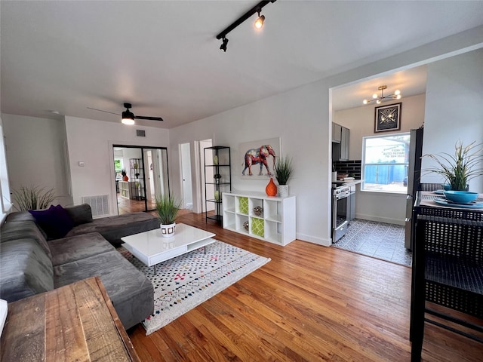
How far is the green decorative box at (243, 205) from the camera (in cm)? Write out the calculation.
Edges: (243, 196), (243, 214)
Actual span: about 34.4 cm
Span in pixels = 214 - 196 = 18 px
Focal length: about 200 px
Distance = focal length * actual span / span in pixels = 200 * 34.4 / 18 = 382.2 cm
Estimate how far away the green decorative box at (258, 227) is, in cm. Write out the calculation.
Edges: (257, 217), (257, 236)
Actual span: about 33.2 cm
Span in pixels = 236 - 217 = 19 px
Distance = focal length * actual span / span in pixels = 200 * 33.2 / 19 = 349.5 cm
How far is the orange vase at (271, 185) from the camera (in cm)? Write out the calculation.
Edges: (271, 177), (271, 196)
Actual span: about 34.4 cm
Span in pixels = 196 - 177 = 19 px
Distance = focal length * actual span / span in pixels = 200 * 34.4 / 19 = 362.1 cm
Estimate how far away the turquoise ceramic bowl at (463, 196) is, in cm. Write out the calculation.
Edges: (443, 194), (478, 196)
Actual span: about 21.2 cm
Span in pixels = sqrt((478 - 443)^2 + (196 - 194)^2) = 35 px
Distance = focal length * actual span / span in pixels = 200 * 21.2 / 35 = 121.1 cm
